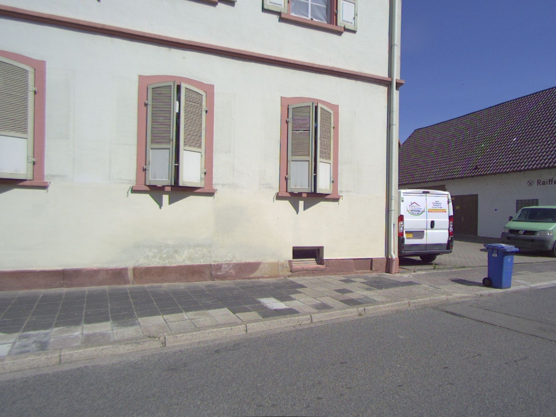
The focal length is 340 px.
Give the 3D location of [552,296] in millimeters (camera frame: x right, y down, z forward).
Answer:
(5262, 1616, 6453)

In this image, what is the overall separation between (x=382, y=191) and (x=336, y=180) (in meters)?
1.29

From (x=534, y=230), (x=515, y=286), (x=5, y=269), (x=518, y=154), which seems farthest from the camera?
(x=518, y=154)

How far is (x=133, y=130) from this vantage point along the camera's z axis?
21.0 feet

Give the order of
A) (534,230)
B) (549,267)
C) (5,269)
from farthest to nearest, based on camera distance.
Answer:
(534,230)
(549,267)
(5,269)

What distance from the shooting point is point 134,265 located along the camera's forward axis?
251 inches

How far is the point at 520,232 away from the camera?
13288 mm

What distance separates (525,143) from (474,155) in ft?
11.7

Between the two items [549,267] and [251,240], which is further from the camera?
[549,267]

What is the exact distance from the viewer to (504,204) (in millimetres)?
19996

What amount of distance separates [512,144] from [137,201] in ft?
73.1

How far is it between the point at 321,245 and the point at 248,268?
1.78 metres

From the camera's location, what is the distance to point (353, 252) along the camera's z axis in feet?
26.3

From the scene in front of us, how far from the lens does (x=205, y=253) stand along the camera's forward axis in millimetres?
6830

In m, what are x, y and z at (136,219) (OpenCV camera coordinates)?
(-2.64, 0.20, 6.42)

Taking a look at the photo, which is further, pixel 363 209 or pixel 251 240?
pixel 363 209

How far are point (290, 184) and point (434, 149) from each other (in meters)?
23.8

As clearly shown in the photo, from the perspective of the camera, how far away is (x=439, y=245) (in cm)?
1033

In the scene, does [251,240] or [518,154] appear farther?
[518,154]

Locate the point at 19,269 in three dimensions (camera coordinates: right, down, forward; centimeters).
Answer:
(-431, 99, 578)

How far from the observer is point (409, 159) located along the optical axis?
29.2 meters

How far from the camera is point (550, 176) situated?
17.7 meters

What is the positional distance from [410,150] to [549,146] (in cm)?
1316
